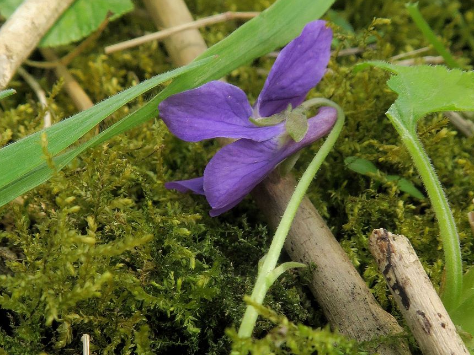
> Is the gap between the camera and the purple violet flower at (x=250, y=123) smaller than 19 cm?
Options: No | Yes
Yes
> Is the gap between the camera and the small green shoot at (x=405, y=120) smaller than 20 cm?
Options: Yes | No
Yes
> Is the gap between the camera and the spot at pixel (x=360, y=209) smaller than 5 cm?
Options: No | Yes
No
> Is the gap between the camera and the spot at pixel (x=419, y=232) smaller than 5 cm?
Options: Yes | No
No
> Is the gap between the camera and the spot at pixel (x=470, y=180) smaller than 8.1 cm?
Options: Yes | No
No
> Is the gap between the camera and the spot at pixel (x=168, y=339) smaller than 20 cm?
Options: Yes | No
Yes
